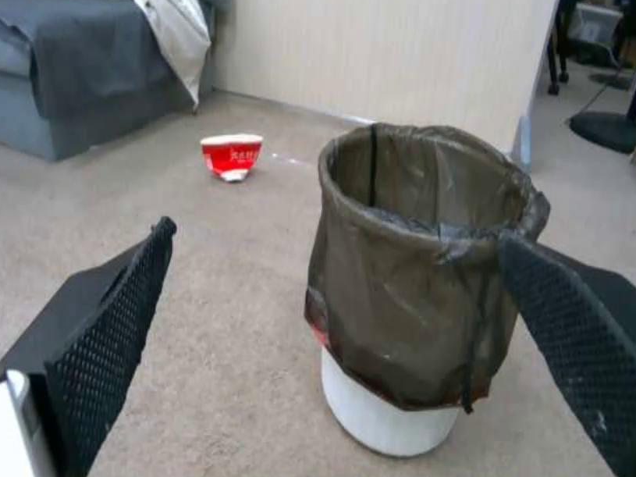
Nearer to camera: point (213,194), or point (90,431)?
Point (90,431).
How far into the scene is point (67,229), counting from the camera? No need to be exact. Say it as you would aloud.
Seventy-four centimetres.
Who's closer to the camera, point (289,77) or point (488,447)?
Point (488,447).
